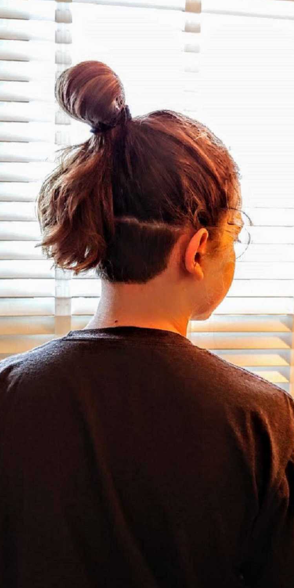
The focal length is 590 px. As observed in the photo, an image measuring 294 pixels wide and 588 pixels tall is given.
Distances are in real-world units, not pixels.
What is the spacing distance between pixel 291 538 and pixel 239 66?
817 mm

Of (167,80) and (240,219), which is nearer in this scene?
(240,219)

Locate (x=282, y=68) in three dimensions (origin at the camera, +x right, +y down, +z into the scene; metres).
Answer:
(0.26, -0.43, 1.11)

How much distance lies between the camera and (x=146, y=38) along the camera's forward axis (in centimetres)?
105

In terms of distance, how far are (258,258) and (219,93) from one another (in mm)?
322

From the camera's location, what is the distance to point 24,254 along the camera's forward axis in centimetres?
109

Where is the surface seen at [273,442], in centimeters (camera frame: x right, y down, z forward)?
(14, 16, 63)

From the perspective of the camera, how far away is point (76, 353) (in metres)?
0.64

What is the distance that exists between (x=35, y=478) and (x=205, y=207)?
34cm

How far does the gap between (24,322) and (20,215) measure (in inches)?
8.0

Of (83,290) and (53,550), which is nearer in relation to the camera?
(53,550)

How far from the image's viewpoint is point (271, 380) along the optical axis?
1207mm

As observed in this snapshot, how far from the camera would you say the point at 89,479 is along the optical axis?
0.62m

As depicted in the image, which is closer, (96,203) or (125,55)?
(96,203)

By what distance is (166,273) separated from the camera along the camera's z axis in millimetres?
671

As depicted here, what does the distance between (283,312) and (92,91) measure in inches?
27.0

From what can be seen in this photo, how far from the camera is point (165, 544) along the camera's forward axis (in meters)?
0.63

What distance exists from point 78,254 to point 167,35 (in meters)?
0.55

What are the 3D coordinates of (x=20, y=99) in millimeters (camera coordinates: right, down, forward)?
(-221, -341, 1028)

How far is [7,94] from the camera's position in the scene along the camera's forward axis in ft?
3.38

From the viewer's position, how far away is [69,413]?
2.02 feet
